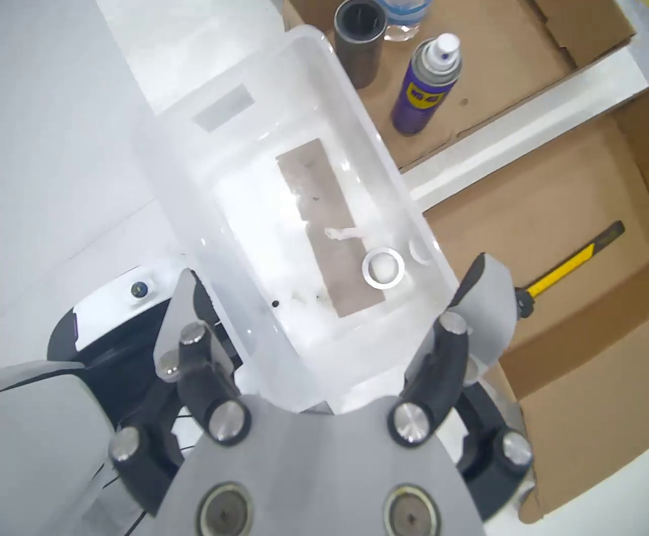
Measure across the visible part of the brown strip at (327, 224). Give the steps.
Physical span ≈ 21.4 cm
Endpoints: (297, 147), (361, 309)
Span in pixels = √((361 - 297)² + (309 - 147)²) = 174 px
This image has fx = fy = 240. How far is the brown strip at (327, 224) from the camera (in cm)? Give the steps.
Distance from the camera = focal length · physical span / span in pixels = 240 · 21.4 / 174 = 29.5 cm
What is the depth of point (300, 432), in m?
0.06
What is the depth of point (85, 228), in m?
1.05
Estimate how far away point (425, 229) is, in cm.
20.1
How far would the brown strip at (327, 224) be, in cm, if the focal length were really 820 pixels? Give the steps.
Distance from the camera = focal length · physical span / span in pixels = 820 · 21.4 / 174 = 100.9 cm
